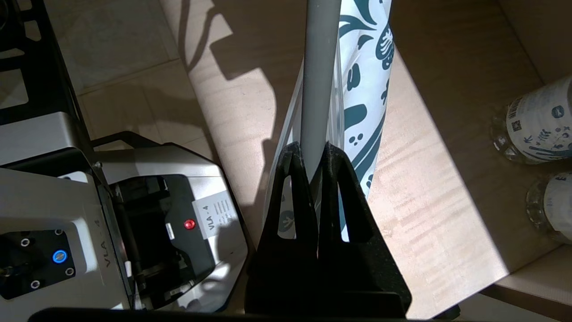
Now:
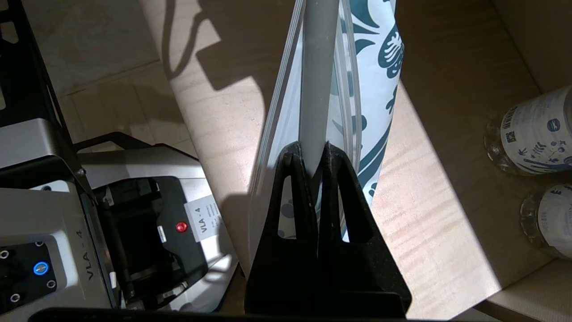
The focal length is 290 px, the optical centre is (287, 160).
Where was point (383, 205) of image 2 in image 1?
[393, 191]
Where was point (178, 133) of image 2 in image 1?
[184, 133]
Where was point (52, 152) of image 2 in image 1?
[71, 144]
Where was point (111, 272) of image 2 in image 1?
[127, 261]
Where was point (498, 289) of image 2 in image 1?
[505, 273]
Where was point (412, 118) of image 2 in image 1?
[421, 109]
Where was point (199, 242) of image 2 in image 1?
[207, 240]
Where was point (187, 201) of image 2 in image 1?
[194, 199]
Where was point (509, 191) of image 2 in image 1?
[515, 180]
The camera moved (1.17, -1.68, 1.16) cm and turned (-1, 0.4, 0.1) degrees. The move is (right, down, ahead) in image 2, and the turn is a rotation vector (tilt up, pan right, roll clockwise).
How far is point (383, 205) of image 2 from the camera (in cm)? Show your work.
Same point in image 1: (393, 191)
Lens distortion: small
Corrected for the turn = (393, 191) rotated by (1, -0.4, -0.1) degrees = (391, 186)
Disparity in y = 186 - 205 = -19 px
Pixels from centre = 186 - 160 = 26 px
Depth = (focal length * move down - pixels from centre * move ahead) / disparity = (290 * (-1.68) - 26 * 1.16) / (-19) = (-487.2 - 30.16) / (-19) = -517.36 / (-19) = 27.2 cm
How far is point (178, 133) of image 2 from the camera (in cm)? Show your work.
Same point in image 1: (184, 133)
Lens distortion: small
Corrected for the turn = (184, 133) rotated by (1, -0.4, -0.1) degrees = (181, 128)
Disparity in y = 128 - 133 = -5 px, too small to triangulate
Estimated depth ≈ 100.7 cm
